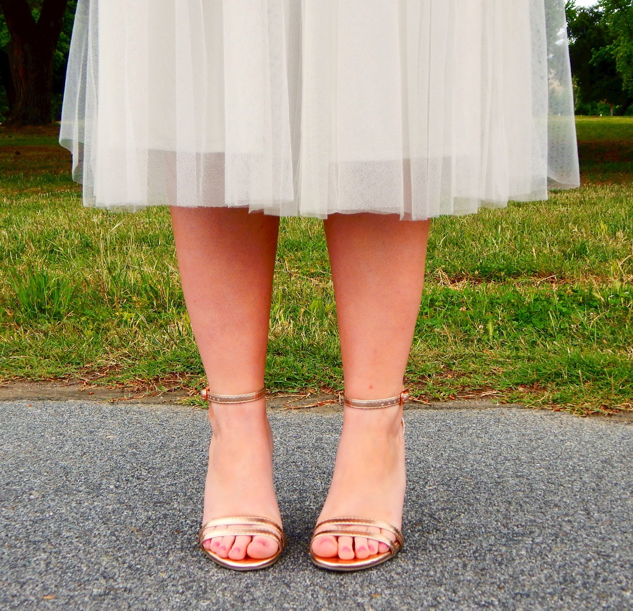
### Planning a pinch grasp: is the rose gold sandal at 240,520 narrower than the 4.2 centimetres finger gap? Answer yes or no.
No

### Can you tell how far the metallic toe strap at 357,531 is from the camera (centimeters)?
104.8 centimetres

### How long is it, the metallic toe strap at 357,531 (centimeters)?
9.0 centimetres

